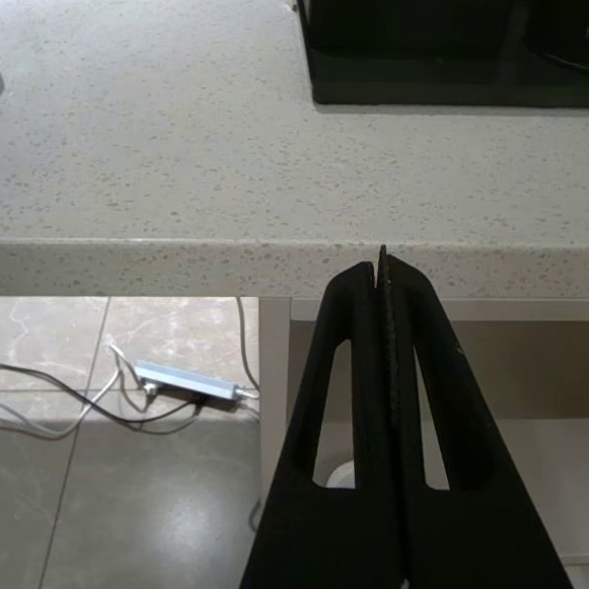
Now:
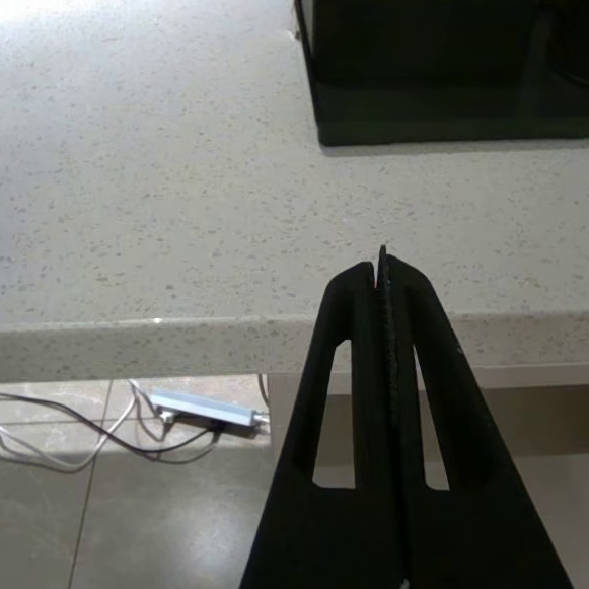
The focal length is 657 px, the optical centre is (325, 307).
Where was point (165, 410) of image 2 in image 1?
[149, 382]
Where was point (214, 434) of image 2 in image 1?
[196, 407]
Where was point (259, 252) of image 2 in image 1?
[255, 188]
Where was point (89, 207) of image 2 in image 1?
[100, 144]
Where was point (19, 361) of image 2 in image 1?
[34, 276]
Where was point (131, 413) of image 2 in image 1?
[114, 384]
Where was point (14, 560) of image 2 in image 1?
out of view
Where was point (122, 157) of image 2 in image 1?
[130, 103]
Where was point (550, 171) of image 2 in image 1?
[522, 133]
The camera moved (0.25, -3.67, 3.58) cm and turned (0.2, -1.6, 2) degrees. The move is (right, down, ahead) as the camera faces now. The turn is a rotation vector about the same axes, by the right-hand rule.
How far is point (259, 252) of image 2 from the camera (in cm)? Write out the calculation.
Match in image 1: (255, 188)
Lens distortion: small
With the camera's turn undone = (255, 188) rotated by (-0.2, 1.6, -2) degrees = (269, 193)
Shift in y = 193 - 252 = -59 px
Pixels from centre = 193 - 307 = -114 px
Depth = (focal length × move down - pixels from centre × move ahead) / shift = (657 × (-3.67) - (-114) × 3.58) / (-59) = (-2411.19 - (-408.12)) / (-59) = -2003.07 / (-59) = 34.0 cm
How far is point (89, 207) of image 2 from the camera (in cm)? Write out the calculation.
Match in image 1: (100, 144)
Lens distortion: small
With the camera's turn undone = (100, 144) rotated by (-0.2, 1.6, -2) degrees = (115, 155)
Shift in y = 155 - 207 = -52 px
Pixels from centre = 155 - 307 = -152 px
Depth = (focal length × move down - pixels from centre × move ahead) / shift = (657 × (-3.67) - (-152) × 3.58) / (-52) = (-2411.19 - (-544.16)) / (-52) = -1867.03 / (-52) = 35.9 cm
